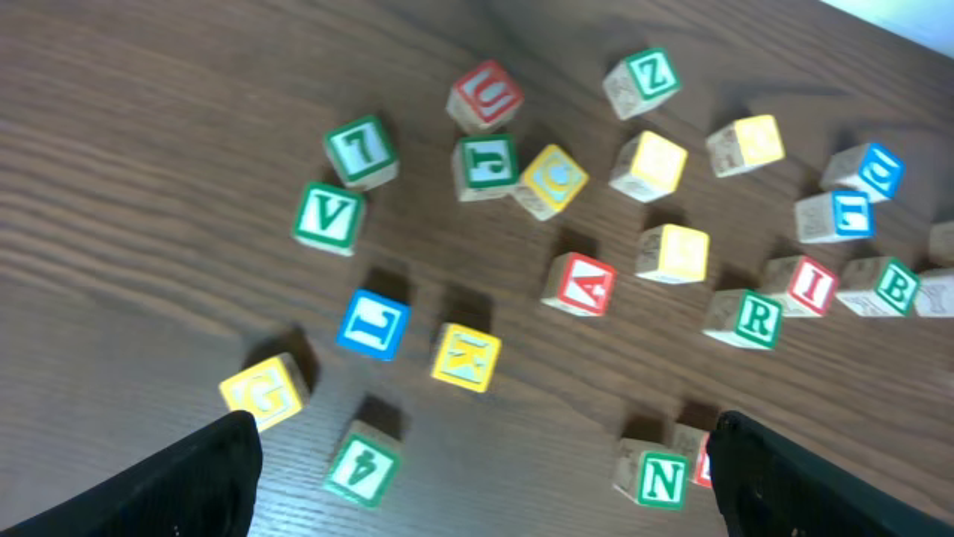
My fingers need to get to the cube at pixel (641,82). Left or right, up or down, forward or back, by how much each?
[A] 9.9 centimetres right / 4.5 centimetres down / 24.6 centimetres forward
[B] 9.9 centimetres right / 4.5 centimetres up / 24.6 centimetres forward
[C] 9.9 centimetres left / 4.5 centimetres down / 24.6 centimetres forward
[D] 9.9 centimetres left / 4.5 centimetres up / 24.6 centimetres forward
B

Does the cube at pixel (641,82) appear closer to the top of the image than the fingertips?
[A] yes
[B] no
A

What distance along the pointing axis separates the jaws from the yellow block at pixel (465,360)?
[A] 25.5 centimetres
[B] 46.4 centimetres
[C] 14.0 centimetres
C

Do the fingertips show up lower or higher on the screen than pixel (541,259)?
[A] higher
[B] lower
B

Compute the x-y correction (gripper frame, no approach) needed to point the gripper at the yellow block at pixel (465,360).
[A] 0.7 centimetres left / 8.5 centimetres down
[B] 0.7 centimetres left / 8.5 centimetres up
A

